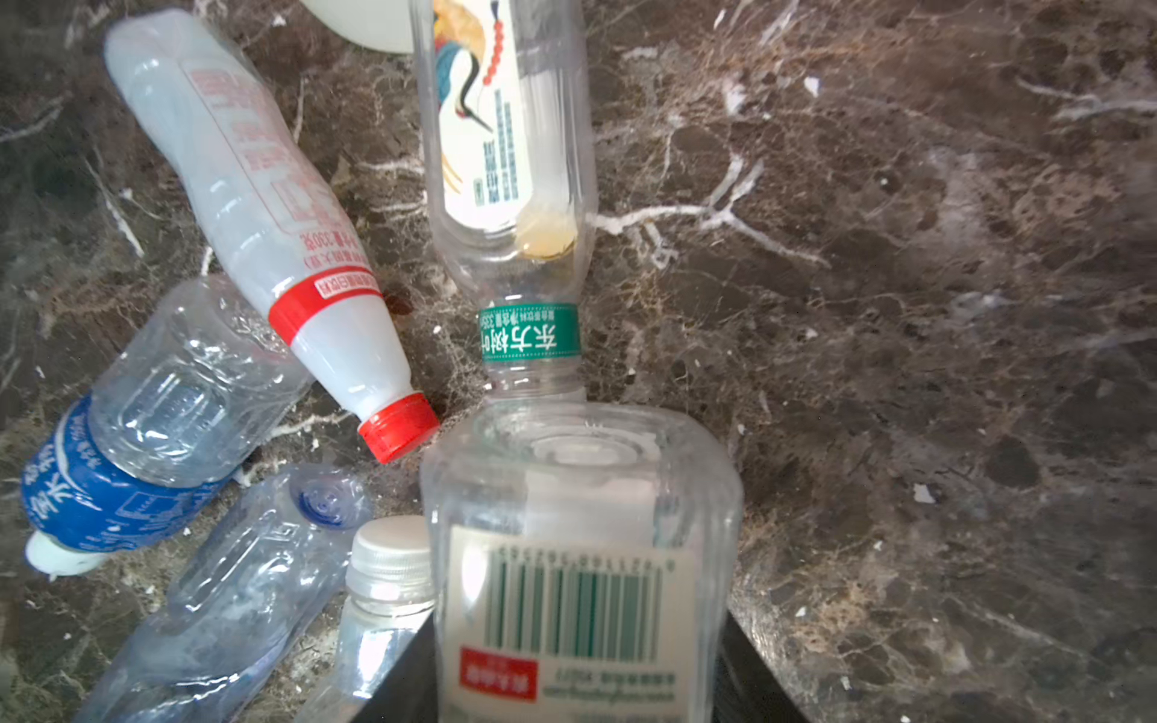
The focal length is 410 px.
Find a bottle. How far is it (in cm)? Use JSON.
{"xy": [194, 661], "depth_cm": 15.9}
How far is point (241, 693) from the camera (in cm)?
17.4
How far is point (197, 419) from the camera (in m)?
0.167
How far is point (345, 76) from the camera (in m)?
0.222
